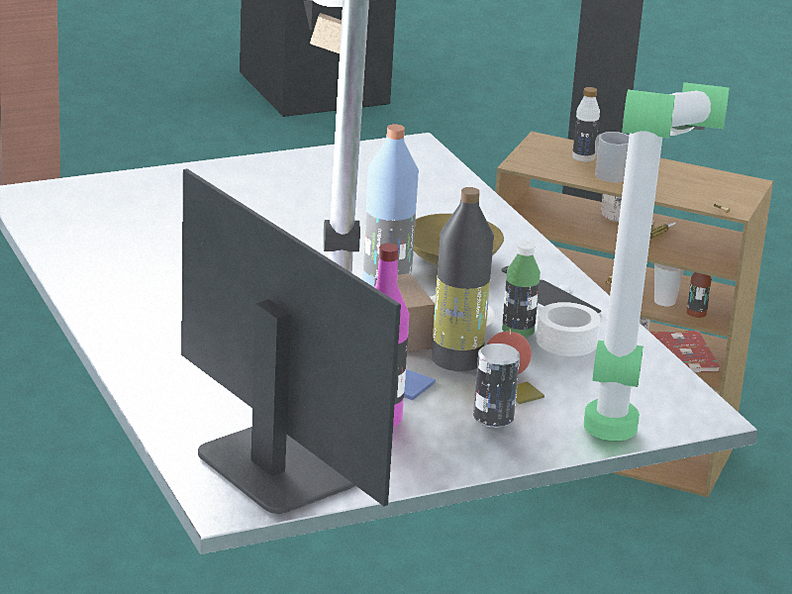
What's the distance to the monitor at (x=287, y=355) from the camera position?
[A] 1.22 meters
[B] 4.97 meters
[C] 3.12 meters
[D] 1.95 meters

C

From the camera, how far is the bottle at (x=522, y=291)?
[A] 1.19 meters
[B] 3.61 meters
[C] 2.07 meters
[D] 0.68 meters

B

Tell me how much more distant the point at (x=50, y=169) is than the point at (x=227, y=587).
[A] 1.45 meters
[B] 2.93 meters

A

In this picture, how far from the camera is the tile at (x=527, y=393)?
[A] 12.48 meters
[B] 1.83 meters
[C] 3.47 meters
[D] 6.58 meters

C

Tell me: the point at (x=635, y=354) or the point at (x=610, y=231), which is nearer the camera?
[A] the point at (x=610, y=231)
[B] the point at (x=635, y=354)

B

